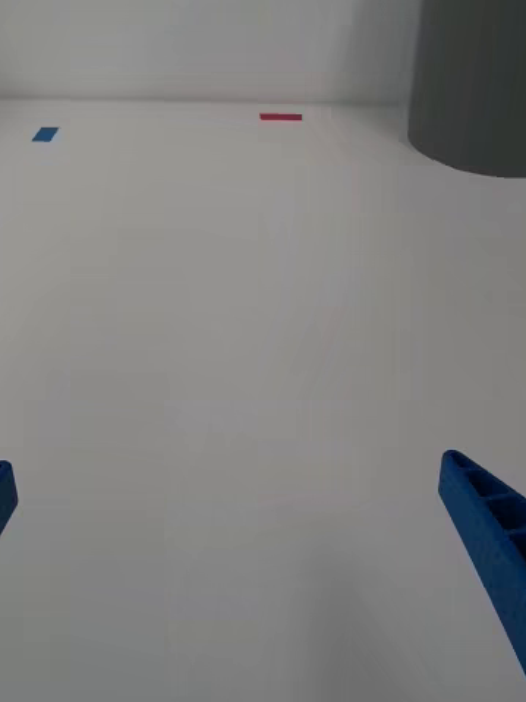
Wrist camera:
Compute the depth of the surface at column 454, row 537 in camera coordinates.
24.5 centimetres
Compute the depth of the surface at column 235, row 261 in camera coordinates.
38.7 centimetres
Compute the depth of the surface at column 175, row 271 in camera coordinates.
37.7 centimetres
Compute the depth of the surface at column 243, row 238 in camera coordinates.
40.9 centimetres
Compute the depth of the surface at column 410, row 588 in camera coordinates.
22.8 centimetres
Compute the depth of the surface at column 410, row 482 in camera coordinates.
26.3 centimetres
